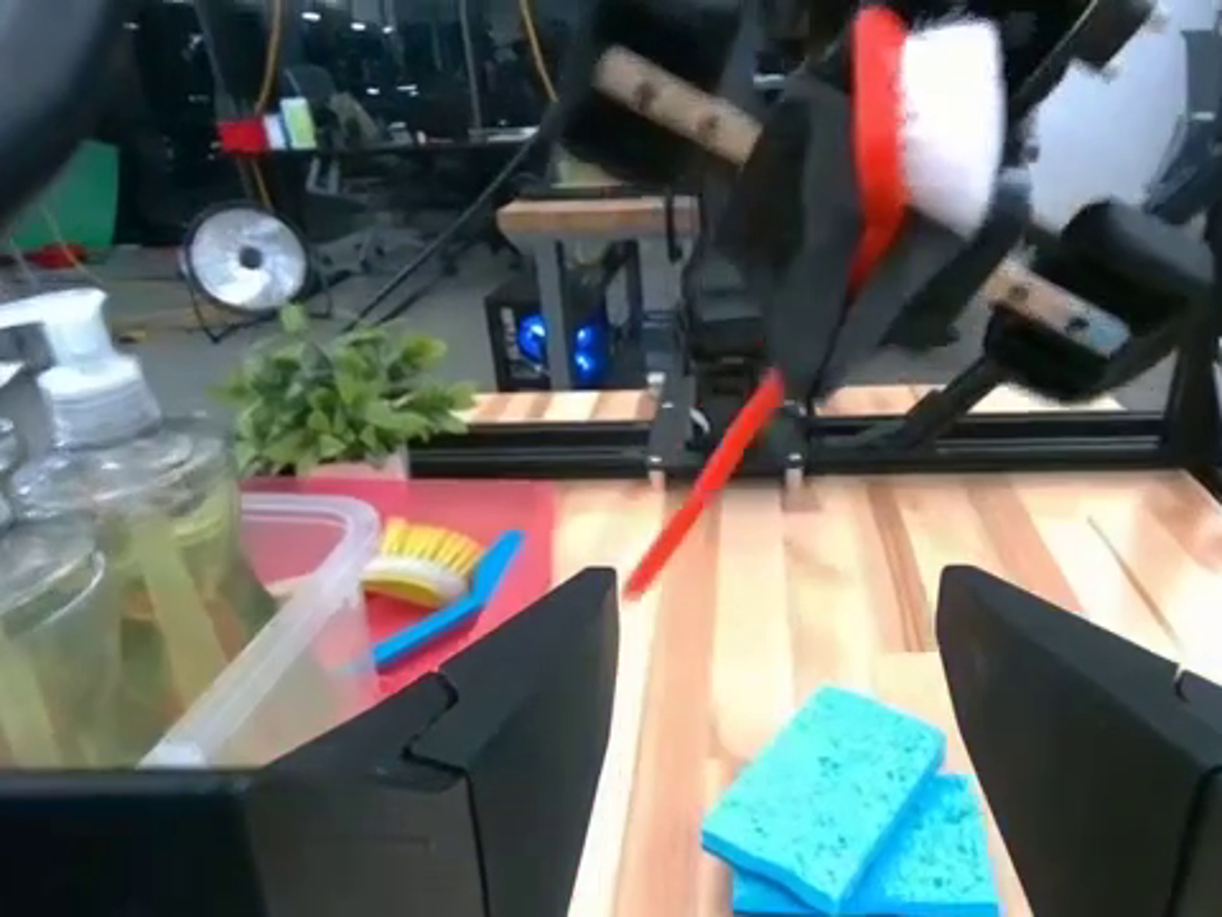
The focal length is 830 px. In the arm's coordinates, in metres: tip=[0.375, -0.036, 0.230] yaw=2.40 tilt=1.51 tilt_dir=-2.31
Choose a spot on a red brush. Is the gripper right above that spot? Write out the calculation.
Red brush: at (864, 159)
Going straight down, the gripper lands: below the image
Gap right in the image ~ 0.030 m
Gap up in the image ~ 0.111 m
Image right, in the arm's axes = (cos(yaw), sin(yaw)) = (cos(2.40), sin(2.40)) = (-0.737, 0.675)
Image up, in the arm's axes = (-sin(yaw), cos(yaw)) = (-0.675, -0.737)
Move = gap right * image right + gap up * image up = 0.030 * (-0.737, 0.675) + 0.111 * (-0.675, -0.737) = (-0.097, -0.062) m
Target = tip + move = (0.375, -0.036) + (-0.097, -0.062) = (0.278, -0.098) m
Length of the move = sqrt((-0.097)**2 + (-0.062)**2) = 0.115 m
Lined up (within 0.02 m)? 0.115 >= 0.02, so no
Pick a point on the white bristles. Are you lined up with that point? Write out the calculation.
White bristles: at (945, 115)
Going straight down, the gripper lands: below the image
Gap right in the image ~ 0.049 m
Gap up in the image ~ 0.110 m
Image right, in the arm's axes = (cos(yaw), sin(yaw)) = (cos(2.40), sin(2.40)) = (-0.737, 0.675)
Image up, in the arm's axes = (-sin(yaw), cos(yaw)) = (-0.675, -0.737)
Move = gap right * image right + gap up * image up = 0.049 * (-0.737, 0.675) + 0.110 * (-0.675, -0.737) = (-0.110, -0.048) m
Target = tip + move = (0.375, -0.036) + (-0.110, -0.048) = (0.265, -0.084) m
Length of the move = sqrt((-0.110)**2 + (-0.048)**2) = 0.120 m
Lined up (within 0.02 m)? 0.120 >= 0.02, so no
